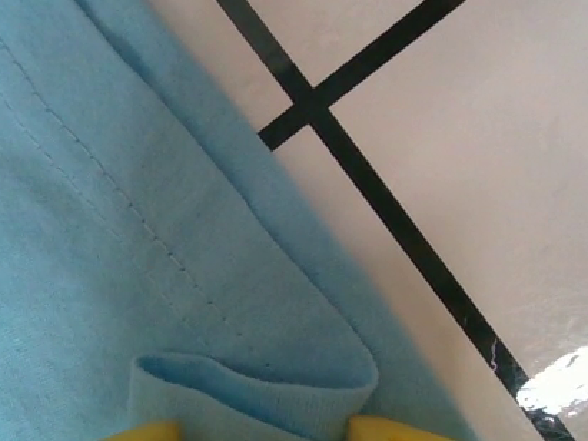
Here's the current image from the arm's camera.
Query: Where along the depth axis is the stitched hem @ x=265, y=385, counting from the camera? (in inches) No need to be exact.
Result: It's 4 in away.
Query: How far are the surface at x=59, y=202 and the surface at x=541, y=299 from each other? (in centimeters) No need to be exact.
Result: About 8 cm apart.
